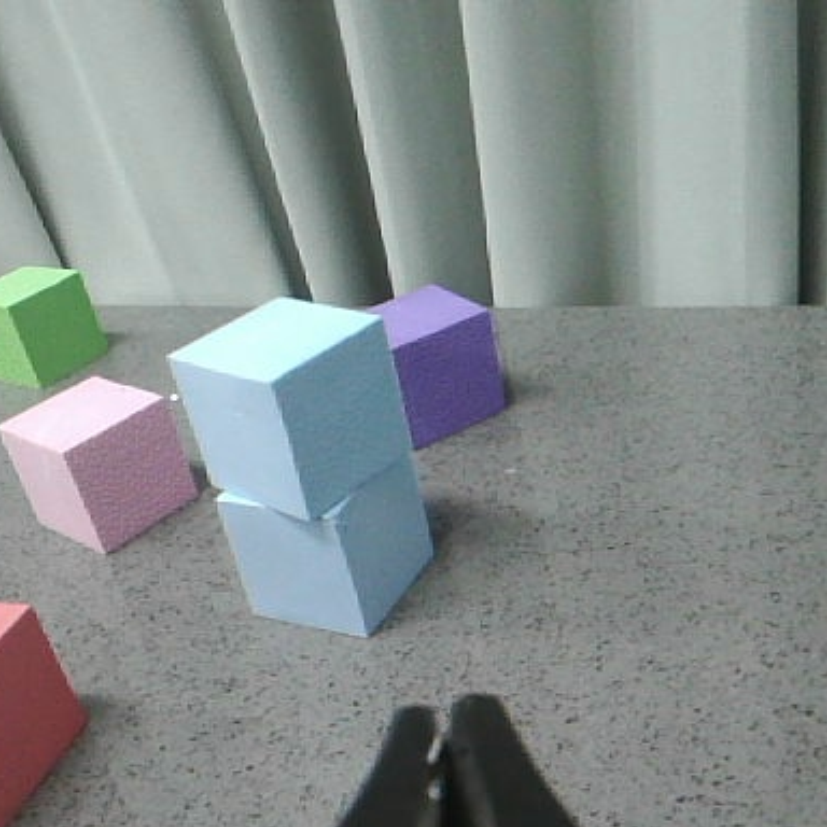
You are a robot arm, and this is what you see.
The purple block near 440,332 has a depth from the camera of 537 millimeters.
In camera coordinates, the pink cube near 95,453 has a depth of 504 millimeters.
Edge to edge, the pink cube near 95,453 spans 83 millimeters.
